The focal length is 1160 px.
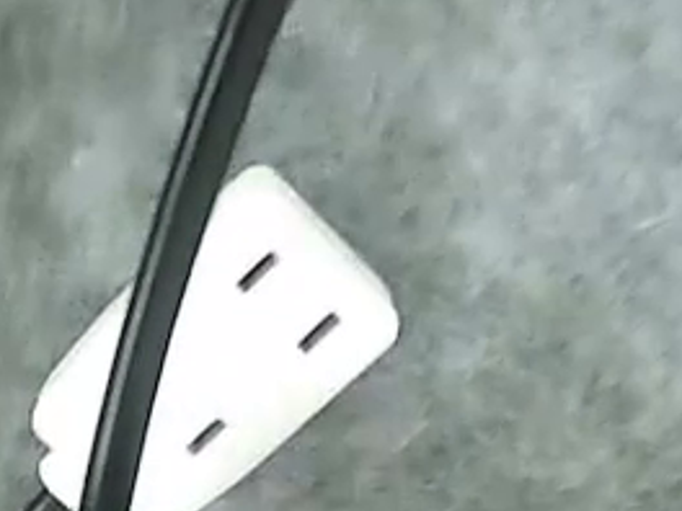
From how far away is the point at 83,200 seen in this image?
0.177 metres

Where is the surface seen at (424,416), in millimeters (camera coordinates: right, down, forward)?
(14, 26, 191)

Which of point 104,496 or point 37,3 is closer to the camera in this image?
point 104,496

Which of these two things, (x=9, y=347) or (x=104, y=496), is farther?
(x=9, y=347)

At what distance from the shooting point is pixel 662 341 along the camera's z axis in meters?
0.198

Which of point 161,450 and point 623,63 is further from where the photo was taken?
point 623,63

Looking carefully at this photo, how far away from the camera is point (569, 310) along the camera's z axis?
19.5 centimetres

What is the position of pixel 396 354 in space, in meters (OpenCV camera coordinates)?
(0.009, 0.016, 0.189)

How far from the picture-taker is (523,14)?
0.188 metres

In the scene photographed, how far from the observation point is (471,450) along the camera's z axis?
0.635 ft

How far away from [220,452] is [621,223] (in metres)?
0.076

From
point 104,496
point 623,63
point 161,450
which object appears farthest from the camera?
point 623,63

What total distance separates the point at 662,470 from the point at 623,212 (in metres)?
0.044

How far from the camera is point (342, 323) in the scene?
16.3 cm

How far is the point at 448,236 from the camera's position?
0.621ft

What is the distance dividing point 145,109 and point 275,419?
0.169ft

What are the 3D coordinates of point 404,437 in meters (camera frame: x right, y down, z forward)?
(0.010, 0.030, 0.191)

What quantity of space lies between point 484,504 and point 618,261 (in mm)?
45

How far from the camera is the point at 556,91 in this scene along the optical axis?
19.1 cm

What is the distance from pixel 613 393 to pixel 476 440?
0.077 feet

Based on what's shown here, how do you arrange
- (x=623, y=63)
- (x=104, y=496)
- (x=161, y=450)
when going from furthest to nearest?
(x=623, y=63), (x=161, y=450), (x=104, y=496)

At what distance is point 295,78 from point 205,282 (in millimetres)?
40

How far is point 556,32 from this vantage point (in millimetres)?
190
